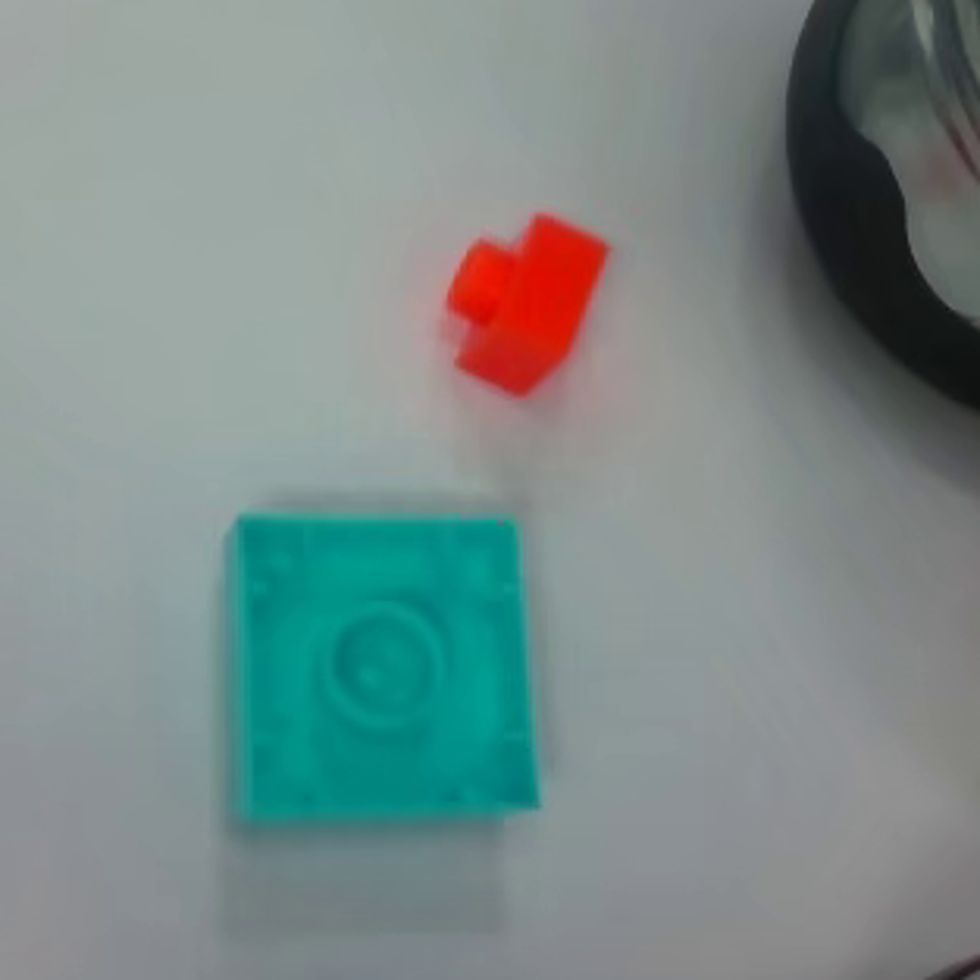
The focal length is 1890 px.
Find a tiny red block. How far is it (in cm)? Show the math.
Location: (530, 299)
Edge pixels: (484, 383), (552, 218)
Apparent size = √((552 - 484)² + (383 - 218)²) = 178 px
Actual size ≈ 2.1 cm
Distance from the camera = focal length × actual size / apparent size = 1890 × 2.1 / 178 = 22.3 cm
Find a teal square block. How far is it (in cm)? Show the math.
Location: (380, 665)
Edge pixels: (383, 515), (383, 825)
Apparent size = 825 - 515 = 310 px
Actual size ≈ 3.3 cm
Distance from the camera = focal length × actual size / apparent size = 1890 × 3.3 / 310 = 20.1 cm
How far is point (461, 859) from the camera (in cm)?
20.8
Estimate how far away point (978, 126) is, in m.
0.196
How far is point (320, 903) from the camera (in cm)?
20.3
